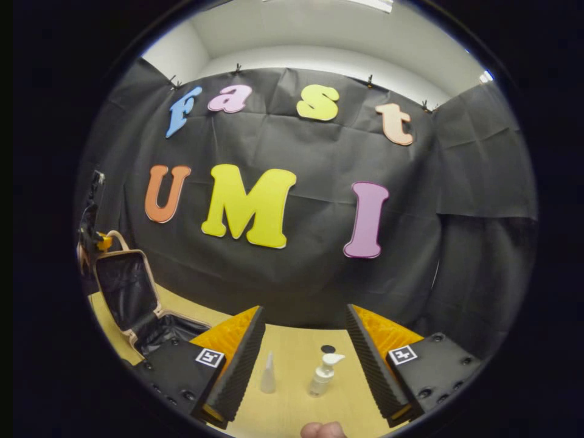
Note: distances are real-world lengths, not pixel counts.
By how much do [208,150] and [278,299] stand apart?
0.799 metres

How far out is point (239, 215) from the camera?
0.764 m

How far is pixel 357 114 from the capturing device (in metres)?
0.776

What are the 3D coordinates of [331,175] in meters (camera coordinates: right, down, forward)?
(0.151, -0.195, 0.754)

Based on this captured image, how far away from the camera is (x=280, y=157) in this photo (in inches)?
30.07

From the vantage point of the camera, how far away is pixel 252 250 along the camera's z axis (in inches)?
29.82

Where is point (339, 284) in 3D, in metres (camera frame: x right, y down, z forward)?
(0.194, 0.298, 0.756)

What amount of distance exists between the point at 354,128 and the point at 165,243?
3.425 ft

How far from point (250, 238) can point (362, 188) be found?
490mm

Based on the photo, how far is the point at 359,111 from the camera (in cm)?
77.9

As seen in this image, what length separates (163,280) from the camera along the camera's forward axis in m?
0.810

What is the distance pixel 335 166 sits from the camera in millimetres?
756

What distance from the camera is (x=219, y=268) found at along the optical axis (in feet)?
2.534

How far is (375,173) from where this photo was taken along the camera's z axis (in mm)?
749

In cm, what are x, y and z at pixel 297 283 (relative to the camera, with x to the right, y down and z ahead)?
(2.2, 28.7, 74.7)

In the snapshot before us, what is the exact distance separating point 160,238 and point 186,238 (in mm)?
181

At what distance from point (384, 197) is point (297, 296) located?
580mm

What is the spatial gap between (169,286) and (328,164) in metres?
0.978
